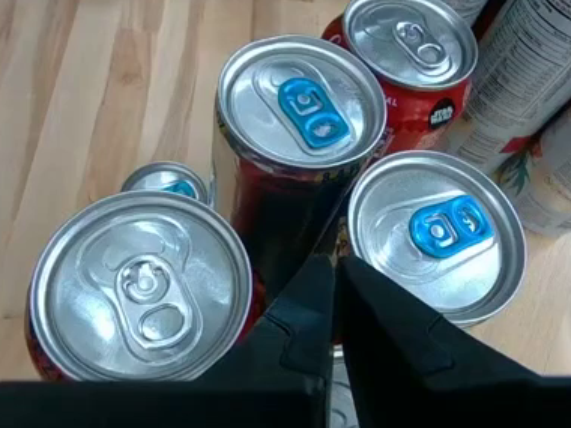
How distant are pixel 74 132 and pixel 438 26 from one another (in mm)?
361

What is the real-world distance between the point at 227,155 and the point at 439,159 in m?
0.063

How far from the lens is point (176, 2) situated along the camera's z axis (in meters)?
0.543

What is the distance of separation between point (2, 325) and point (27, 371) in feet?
0.135

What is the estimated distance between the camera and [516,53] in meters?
0.226

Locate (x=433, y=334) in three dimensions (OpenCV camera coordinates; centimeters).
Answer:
(2.1, 1.7, 6.9)

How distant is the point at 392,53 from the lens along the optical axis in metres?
0.181

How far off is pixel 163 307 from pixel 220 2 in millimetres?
509

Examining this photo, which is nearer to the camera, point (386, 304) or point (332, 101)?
point (386, 304)

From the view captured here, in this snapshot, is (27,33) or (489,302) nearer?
(489,302)

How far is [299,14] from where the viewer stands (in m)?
0.564

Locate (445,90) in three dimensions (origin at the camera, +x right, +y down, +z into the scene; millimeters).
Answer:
(60, -46, 179)

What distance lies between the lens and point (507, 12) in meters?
0.221

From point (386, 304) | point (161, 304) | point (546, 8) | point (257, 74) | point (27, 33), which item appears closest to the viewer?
point (386, 304)

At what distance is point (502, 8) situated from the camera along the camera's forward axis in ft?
0.738

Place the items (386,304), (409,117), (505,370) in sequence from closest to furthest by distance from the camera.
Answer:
(505,370)
(386,304)
(409,117)

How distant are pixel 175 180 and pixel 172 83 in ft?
0.764

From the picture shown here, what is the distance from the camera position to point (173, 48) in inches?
20.15

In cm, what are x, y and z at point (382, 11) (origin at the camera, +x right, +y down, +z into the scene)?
(3.8, -8.0, 18.9)

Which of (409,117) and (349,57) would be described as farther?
(409,117)

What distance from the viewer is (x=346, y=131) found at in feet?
0.473

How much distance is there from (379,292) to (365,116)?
0.079 m

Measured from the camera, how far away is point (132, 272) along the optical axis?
0.126 m
